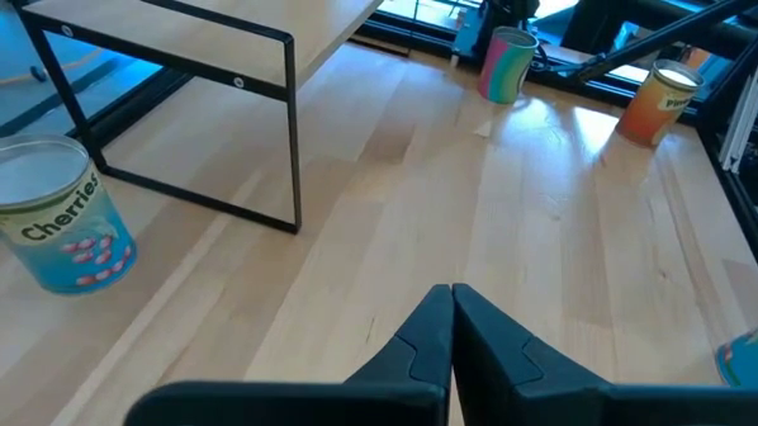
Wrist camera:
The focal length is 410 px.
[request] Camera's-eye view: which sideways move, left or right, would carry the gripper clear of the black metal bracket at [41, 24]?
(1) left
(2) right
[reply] 2
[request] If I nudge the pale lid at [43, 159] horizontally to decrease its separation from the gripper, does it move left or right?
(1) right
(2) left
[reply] 1
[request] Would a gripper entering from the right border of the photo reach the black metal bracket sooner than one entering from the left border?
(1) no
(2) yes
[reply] 1
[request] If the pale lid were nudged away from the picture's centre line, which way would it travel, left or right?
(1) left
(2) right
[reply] 1
